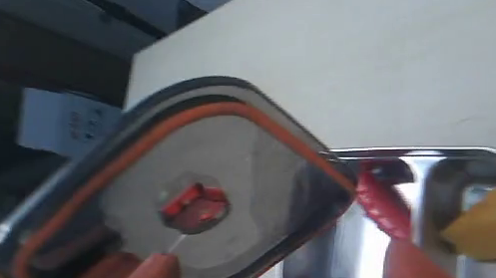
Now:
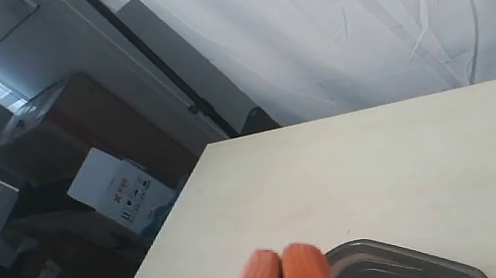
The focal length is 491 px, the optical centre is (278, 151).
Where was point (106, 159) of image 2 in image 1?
[46, 97]
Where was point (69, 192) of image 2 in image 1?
[21, 142]
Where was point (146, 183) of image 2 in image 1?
[99, 112]
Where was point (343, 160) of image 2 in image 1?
[281, 36]
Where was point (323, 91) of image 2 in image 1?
out of view
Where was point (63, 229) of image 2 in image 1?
[33, 179]
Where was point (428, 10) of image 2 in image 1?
out of view
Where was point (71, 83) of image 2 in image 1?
out of view
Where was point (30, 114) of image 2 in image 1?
out of view
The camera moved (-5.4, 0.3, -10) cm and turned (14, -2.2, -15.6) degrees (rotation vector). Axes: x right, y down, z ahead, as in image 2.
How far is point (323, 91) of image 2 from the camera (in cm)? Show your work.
In image 1: out of view, so can't triangulate
Estimated depth ≈ 98.3 cm
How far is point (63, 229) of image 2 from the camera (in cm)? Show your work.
In image 1: (33, 179)
Lens distortion: small
Corrected for the turn = (33, 179) rotated by (-14, 2.2, 15.6) degrees = (35, 234)
Shift in x = 35 − 63 = -28 px
Pixels from centre = 35 − 278 = -243 px
Depth = (focal length × move right − pixels from centre × move ahead) ÷ shift = (491 × (-5.4) − (-243) × (-10)) ÷ (-28) = (-2651.4 − 2430) ÷ (-28) = -5081.4 ÷ (-28) = 181.5 cm
